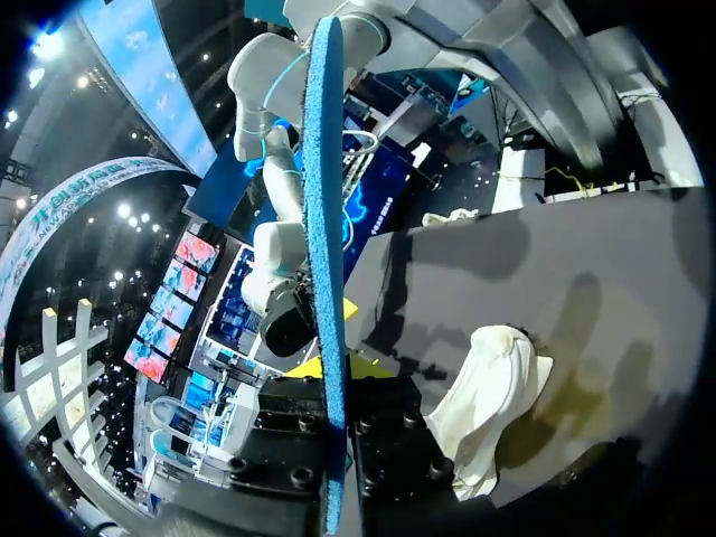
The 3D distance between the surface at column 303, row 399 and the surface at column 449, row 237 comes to 20.6 inches.
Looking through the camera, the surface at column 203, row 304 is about 226.0 inches away.
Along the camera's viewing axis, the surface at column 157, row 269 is 201.7 inches out.
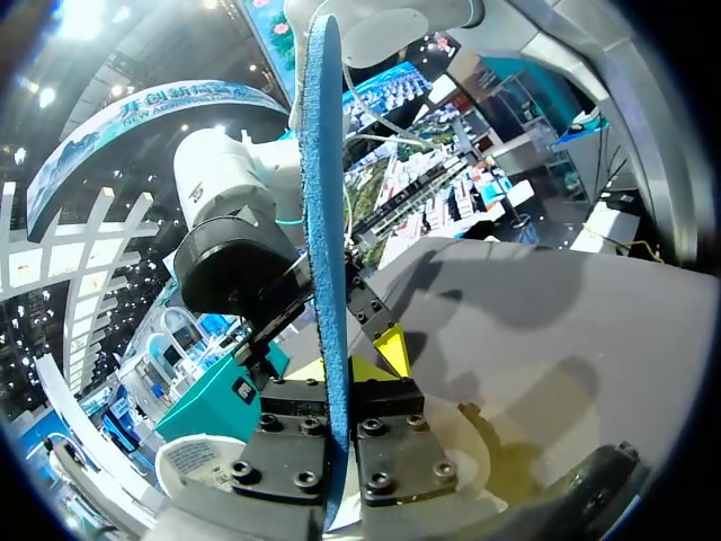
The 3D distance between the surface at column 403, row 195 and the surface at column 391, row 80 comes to 52.0 inches.
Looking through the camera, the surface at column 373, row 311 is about 6.1 inches away.
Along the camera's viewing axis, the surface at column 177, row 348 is 163.0 inches out.
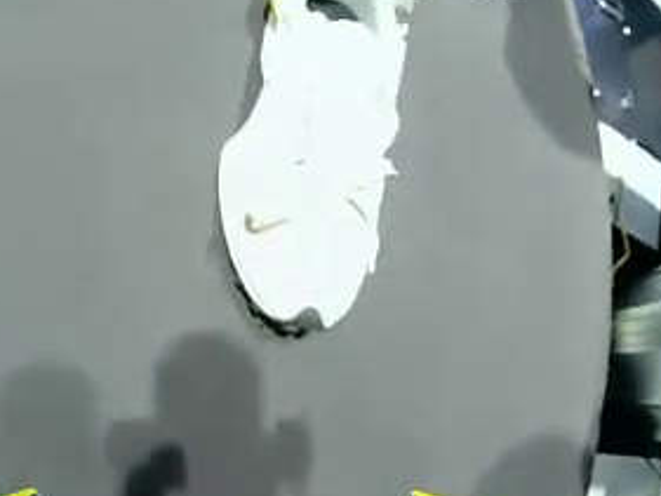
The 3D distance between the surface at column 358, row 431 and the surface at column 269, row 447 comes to 2.7 inches.
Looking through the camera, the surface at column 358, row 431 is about 13.7 inches away.
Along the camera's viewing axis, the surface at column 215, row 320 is 13.1 inches out.
